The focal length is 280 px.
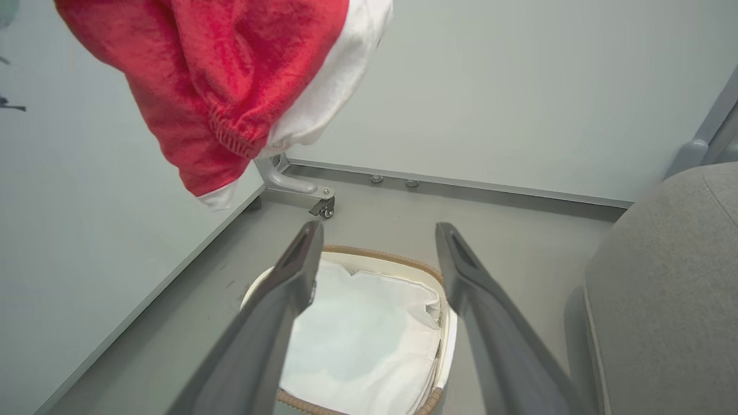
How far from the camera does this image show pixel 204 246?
64.2cm

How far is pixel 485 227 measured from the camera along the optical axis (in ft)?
2.213

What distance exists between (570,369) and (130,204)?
0.788 meters

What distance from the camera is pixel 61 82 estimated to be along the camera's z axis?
37.1 cm

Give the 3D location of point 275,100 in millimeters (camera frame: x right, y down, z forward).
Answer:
(-49, -56, 147)

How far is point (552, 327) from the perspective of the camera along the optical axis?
1.596 ft

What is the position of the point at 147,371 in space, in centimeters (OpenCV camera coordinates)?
(-41.9, 31.2, 51.2)

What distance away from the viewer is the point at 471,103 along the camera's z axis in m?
0.577

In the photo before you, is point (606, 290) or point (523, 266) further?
point (523, 266)

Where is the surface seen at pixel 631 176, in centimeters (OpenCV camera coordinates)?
(52.7, -6.1, 54.9)

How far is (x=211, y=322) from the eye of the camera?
578 mm

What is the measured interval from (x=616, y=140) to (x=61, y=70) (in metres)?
0.919

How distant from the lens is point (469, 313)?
0.253 feet

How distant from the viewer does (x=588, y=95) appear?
493mm

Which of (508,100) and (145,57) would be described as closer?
(145,57)

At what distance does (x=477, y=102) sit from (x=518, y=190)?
236 millimetres

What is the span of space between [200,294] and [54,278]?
0.268m

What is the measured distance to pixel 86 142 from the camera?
0.412 metres

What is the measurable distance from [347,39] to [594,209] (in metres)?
0.776

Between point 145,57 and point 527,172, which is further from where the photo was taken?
point 527,172

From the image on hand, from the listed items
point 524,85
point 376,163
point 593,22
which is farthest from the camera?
point 376,163

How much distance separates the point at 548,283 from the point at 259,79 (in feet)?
2.021

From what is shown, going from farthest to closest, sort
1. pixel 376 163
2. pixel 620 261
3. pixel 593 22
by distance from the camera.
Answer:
pixel 376 163 > pixel 593 22 > pixel 620 261
